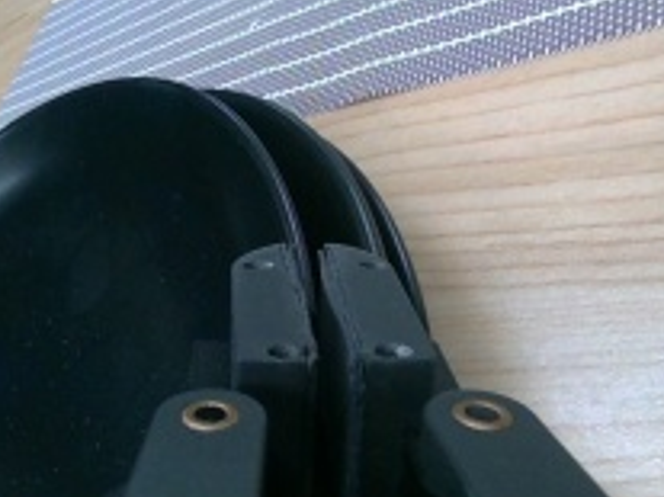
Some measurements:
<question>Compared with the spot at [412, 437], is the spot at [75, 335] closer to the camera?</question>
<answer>nope</answer>
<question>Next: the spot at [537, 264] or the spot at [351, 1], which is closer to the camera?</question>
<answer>The nearer one is the spot at [537, 264].</answer>
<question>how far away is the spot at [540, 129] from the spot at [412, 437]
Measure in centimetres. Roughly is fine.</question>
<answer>Estimated: 11 cm.</answer>
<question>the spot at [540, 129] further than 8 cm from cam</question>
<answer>yep</answer>
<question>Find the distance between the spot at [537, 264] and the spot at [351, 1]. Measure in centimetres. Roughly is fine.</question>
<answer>Roughly 13 cm.</answer>
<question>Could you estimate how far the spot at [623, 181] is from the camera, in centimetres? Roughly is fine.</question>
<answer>It's about 15 cm away.</answer>
